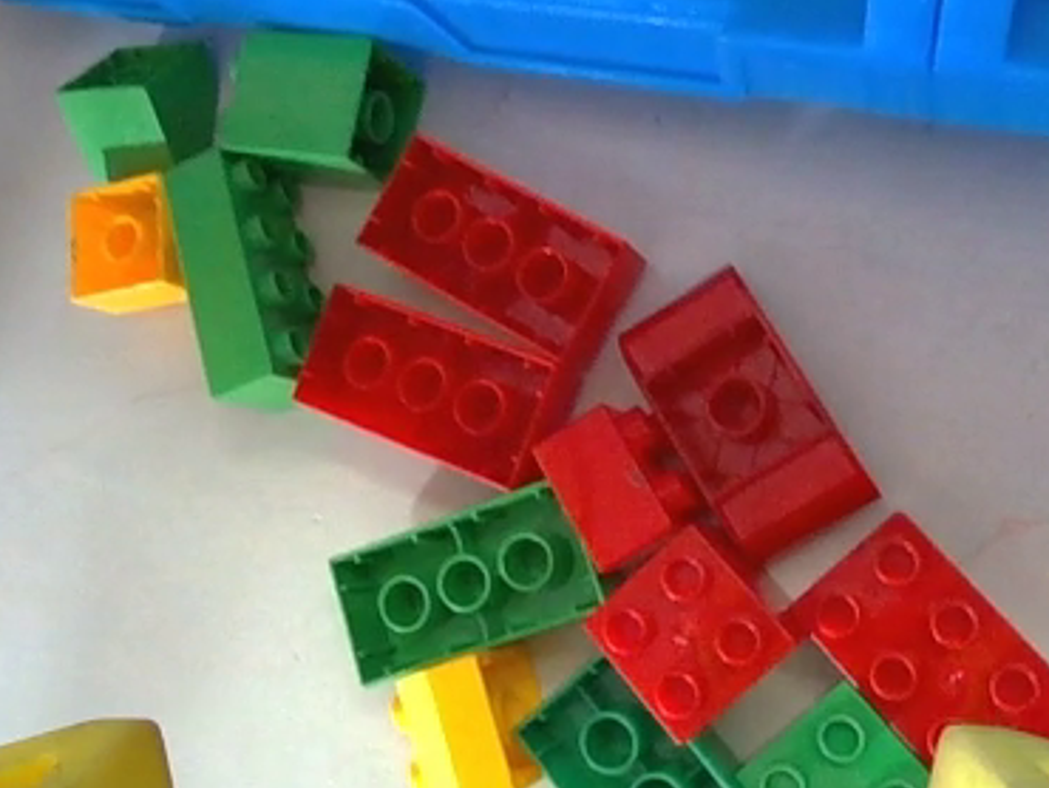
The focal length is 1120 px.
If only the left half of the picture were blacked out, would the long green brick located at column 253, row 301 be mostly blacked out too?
yes
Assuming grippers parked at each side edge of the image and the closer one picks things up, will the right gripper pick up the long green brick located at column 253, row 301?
no
